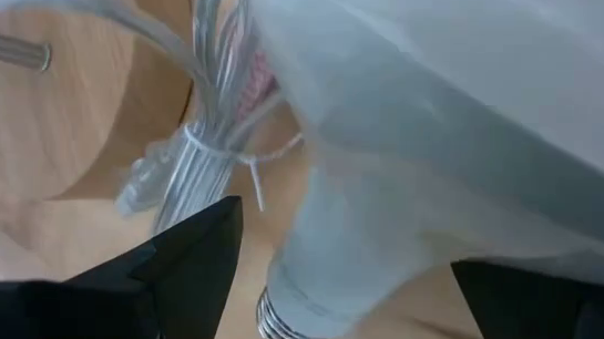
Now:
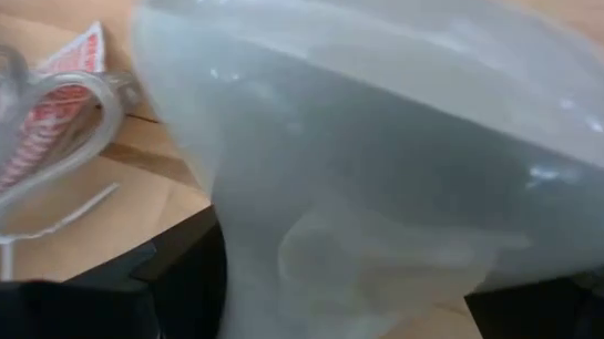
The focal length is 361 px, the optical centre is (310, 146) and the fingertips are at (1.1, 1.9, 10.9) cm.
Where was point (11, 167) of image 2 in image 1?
[250, 93]
